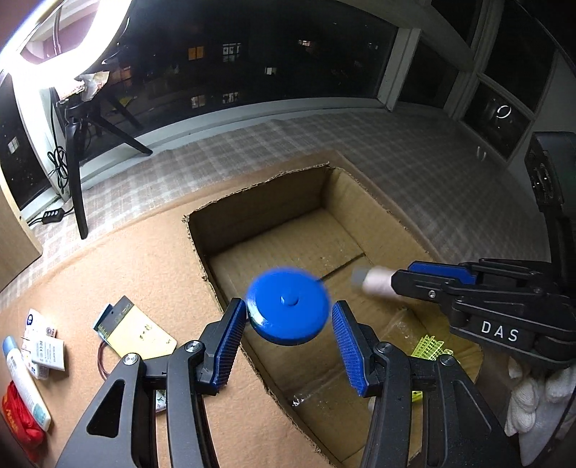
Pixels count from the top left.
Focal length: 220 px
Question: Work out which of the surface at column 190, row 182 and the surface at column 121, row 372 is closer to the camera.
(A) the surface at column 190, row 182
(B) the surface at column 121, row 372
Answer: (B) the surface at column 121, row 372

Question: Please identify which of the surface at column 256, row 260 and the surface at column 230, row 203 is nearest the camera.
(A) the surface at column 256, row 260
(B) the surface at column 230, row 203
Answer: (B) the surface at column 230, row 203

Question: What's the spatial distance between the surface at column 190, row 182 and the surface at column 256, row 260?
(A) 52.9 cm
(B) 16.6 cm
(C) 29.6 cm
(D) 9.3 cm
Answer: (B) 16.6 cm

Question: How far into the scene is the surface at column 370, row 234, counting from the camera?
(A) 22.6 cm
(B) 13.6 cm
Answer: (A) 22.6 cm

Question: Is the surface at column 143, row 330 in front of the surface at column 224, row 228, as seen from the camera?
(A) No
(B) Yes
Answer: (B) Yes

